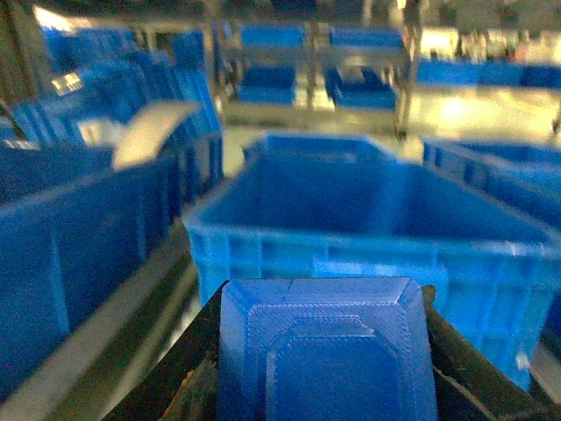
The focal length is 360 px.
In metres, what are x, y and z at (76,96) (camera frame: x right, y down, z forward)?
(-0.415, -0.242, 0.693)

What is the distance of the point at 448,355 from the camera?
73mm

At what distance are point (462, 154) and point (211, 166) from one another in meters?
0.639

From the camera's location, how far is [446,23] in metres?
0.890

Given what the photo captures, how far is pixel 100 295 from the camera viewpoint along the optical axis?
456 millimetres

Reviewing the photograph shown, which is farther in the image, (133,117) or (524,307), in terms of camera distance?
(133,117)

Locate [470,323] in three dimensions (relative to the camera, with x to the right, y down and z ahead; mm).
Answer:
(151, 86, 294)

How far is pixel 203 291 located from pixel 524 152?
1107 mm

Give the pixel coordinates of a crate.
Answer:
[369,236]

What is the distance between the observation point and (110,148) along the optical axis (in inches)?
26.04

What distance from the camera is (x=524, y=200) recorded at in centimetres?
51.9

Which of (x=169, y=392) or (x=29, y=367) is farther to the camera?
(x=29, y=367)

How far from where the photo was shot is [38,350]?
350 mm

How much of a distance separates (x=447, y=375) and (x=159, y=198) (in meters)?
0.612

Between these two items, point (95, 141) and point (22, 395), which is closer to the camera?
point (22, 395)

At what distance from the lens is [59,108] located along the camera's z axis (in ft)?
2.316

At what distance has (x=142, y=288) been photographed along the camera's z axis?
1.524 ft
